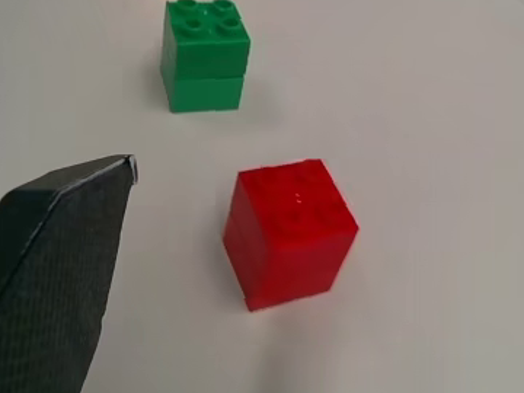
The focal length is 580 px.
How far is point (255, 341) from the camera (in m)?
0.184
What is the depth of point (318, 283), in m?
0.196
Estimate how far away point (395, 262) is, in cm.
21.9
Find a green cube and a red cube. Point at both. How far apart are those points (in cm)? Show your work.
Green cube: pixel (204, 51), depth ≈ 23.3 cm
Red cube: pixel (290, 230), depth ≈ 17.5 cm
Difference in the image plane ≈ 7.2 cm
Depth difference = 23.3 − 17.5 = 5.8 cm
Total distance = √(difference in the image plane² + depth difference²) = √(7.2² + 5.8²) = 9.2 cm
